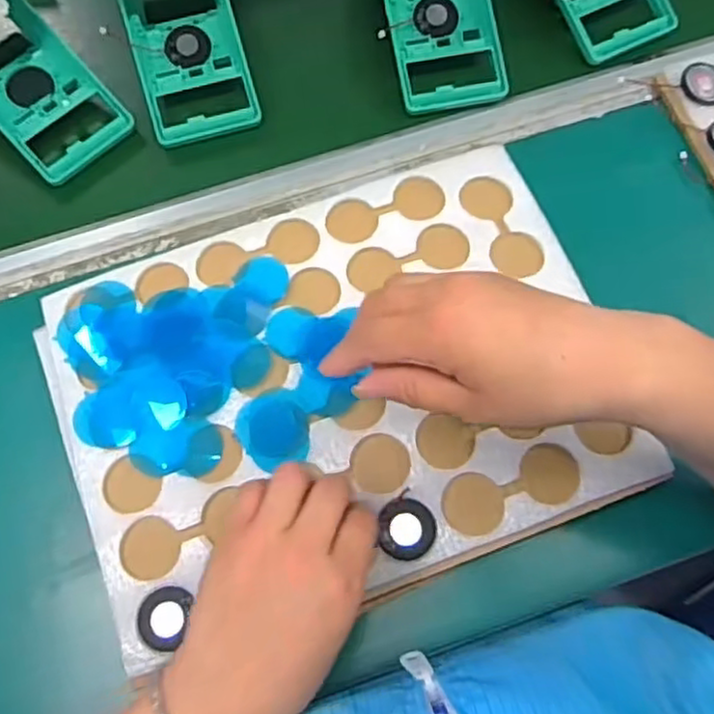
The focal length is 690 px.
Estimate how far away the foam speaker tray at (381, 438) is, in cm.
41.7
